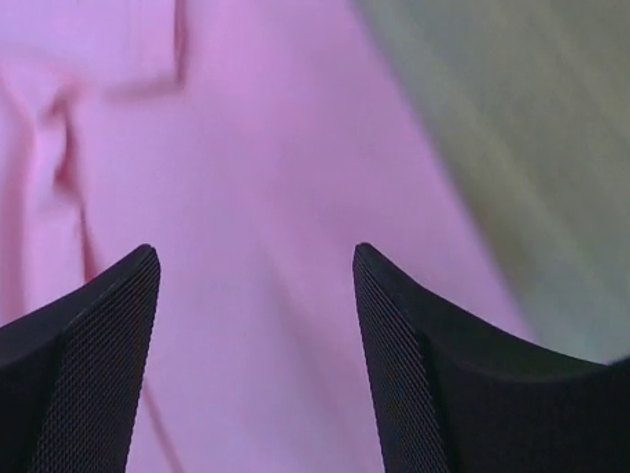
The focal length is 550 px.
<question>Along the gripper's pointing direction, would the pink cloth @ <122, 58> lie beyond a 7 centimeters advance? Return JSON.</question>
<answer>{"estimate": true}</answer>
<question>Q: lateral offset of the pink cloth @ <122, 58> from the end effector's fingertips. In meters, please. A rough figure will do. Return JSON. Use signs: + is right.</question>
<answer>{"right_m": -0.06}</answer>
